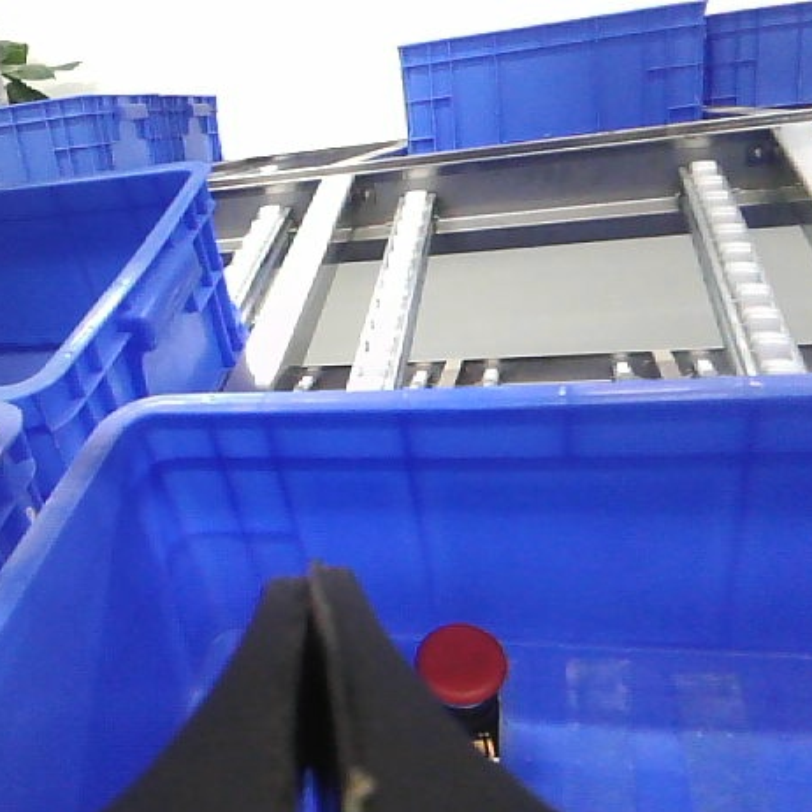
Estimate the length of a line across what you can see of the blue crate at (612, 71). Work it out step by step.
True size ≈ 37.1 cm
Edges: (407, 96), (701, 60)
Apparent size = √((701 - 407)² + (96 - 60)²) = 296 px
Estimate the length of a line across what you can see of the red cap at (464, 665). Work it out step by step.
True size ≈ 3.6 cm
Edges: (432, 633), (494, 695)
Apparent size = √((494 - 432)² + (695 - 633)²) = 88 px
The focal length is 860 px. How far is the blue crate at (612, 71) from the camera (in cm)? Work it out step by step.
Depth = focal length · true size / apparent size = 860 · 37.1 / 296 = 107.8 cm
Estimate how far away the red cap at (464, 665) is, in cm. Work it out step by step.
Depth = focal length · true size / apparent size = 860 · 3.6 / 88 = 35.2 cm
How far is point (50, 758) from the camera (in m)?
0.33
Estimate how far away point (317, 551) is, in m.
0.43
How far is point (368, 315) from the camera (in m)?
0.76
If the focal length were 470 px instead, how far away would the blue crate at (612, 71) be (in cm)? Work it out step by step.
Depth = focal length · true size / apparent size = 470 · 37.1 / 296 = 58.9 cm
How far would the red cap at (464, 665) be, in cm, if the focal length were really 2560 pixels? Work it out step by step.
Depth = focal length · true size / apparent size = 2560 · 3.6 / 88 = 104.7 cm
